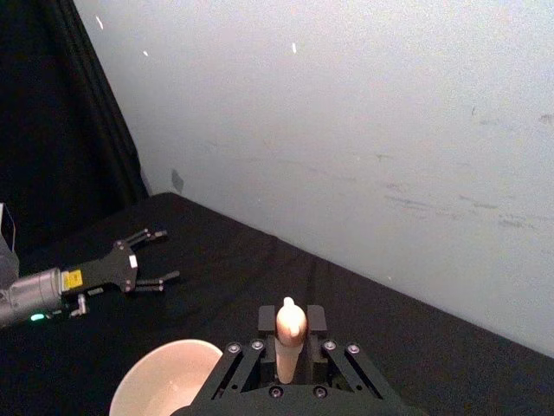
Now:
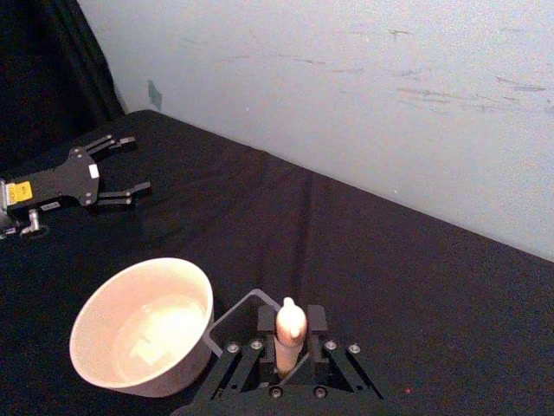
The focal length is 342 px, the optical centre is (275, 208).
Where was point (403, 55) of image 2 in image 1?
[387, 173]
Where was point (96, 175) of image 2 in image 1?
[135, 265]
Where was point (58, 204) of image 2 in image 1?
[102, 290]
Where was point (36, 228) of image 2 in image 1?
[84, 311]
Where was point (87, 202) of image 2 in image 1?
[127, 288]
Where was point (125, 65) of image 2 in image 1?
[152, 155]
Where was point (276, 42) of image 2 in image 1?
[285, 152]
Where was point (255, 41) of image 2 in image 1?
[268, 149]
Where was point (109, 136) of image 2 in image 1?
[146, 230]
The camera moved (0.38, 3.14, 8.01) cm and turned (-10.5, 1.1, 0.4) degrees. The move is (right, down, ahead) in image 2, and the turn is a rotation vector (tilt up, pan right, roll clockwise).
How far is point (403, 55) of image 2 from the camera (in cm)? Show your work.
In image 1: (387, 173)
Lens distortion: small
Corrected for the turn = (387, 173) rotated by (10.5, -1.1, -0.4) degrees = (383, 107)
Parallax in y = 107 - 55 = 52 px
Pixels from centre = 107 - 208 = -101 px
Depth = (focal length * move down - pixels from centre * move ahead) / parallax = (342 * 3.14 - (-101) * 8.01) / 52 = (1073.88 - (-809.01)) / 52 = 1882.89 / 52 = 36.2 cm
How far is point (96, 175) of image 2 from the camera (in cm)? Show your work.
In image 1: (135, 265)
Lens distortion: small
Corrected for the turn = (135, 265) rotated by (10.5, -1.1, -0.4) degrees = (129, 203)
Parallax in x = 129 - 96 = 33 px
Pixels from centre = 129 - 275 = -146 px
Depth = (focal length * move right - pixels from centre * move ahead) / parallax = (342 * 0.38 - (-146) * 8.01) / 33 = (129.96 - (-1169.46)) / 33 = 1299.42 / 33 = 39.4 cm
